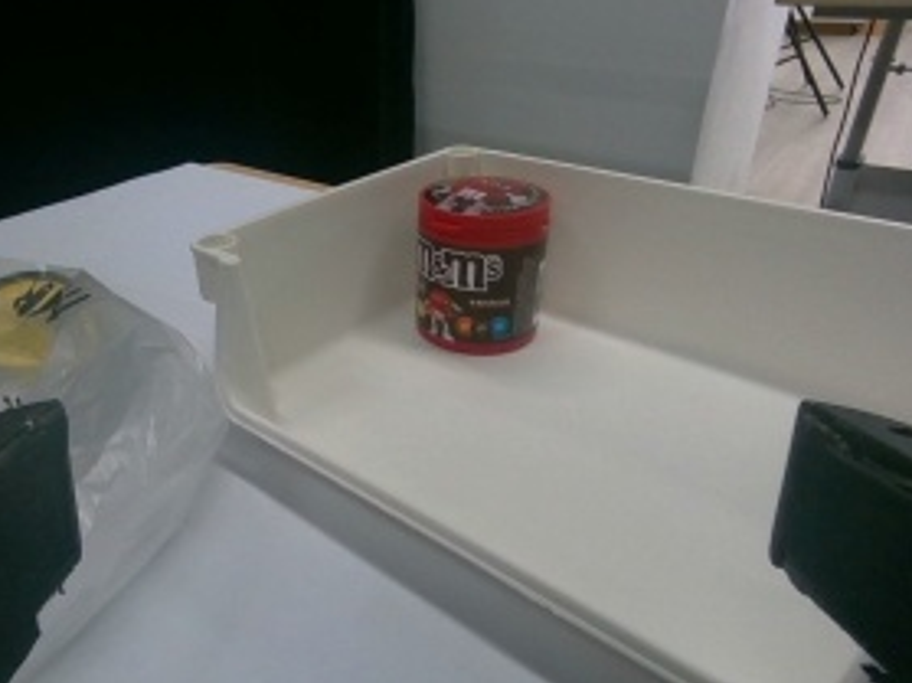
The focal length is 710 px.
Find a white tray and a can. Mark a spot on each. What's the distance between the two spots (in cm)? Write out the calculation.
White tray: pixel (576, 455), depth: about 29.3 cm
Can: pixel (485, 210), depth: about 32.6 cm
Difference across the image: about 11.4 cm
Depth difference = 32.6 - 29.3 = 3.3 cm
Straight-line distance = sqrt(difference across the image^2 + depth difference^2) = sqrt(11.4^2 + 3.3^2) = 11.9 cm
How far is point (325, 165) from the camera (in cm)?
152.3
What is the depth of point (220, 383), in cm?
28.5
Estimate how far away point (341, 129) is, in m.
1.48
